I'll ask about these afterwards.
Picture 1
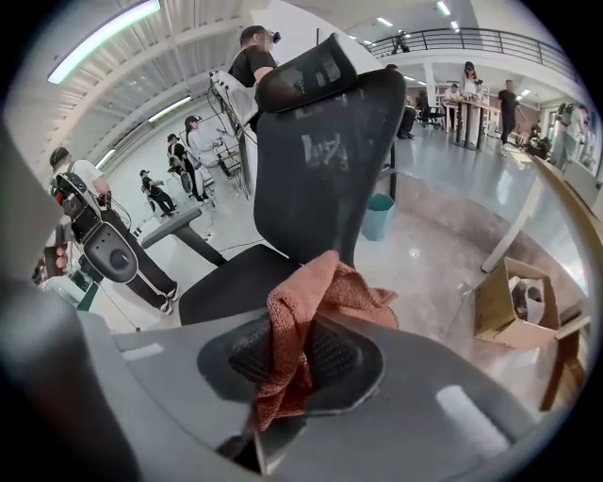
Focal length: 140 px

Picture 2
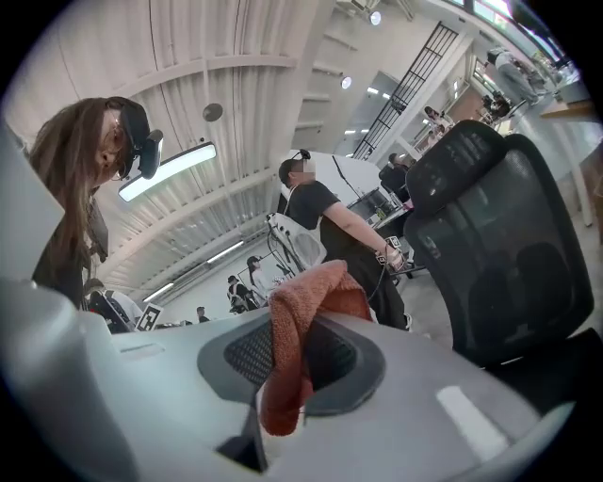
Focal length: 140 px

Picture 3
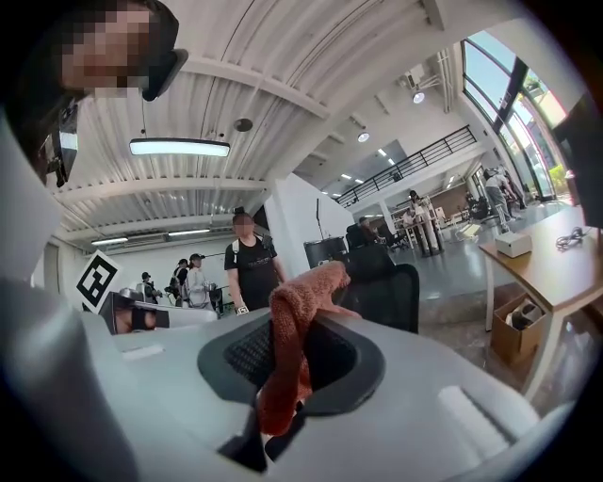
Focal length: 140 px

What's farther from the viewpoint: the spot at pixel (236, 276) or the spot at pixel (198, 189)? spot at pixel (198, 189)
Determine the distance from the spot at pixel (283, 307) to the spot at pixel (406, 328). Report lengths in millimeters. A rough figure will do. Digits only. 729
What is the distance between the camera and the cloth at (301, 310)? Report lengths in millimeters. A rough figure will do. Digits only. 81
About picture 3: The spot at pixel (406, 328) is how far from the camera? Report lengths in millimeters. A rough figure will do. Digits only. 484
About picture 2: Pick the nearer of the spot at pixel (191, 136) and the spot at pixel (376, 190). spot at pixel (191, 136)
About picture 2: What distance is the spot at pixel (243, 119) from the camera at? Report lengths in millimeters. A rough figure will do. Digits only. 1564
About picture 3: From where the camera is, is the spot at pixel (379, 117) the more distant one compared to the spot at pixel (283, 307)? yep
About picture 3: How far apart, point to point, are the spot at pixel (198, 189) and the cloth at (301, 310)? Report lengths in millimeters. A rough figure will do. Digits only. 3312
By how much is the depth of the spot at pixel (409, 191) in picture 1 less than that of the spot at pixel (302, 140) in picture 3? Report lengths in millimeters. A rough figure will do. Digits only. 933
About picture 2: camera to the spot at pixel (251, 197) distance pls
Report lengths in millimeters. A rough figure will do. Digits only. 3325
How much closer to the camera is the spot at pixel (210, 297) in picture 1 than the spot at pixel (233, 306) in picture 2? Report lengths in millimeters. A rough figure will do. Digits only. 2373
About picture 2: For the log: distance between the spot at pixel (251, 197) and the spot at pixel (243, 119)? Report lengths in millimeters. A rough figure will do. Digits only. 1913
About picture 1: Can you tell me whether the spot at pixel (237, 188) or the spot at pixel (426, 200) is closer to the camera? spot at pixel (426, 200)
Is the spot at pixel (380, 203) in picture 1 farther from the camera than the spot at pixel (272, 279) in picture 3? nope
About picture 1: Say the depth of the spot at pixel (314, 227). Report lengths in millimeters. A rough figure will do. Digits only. 408
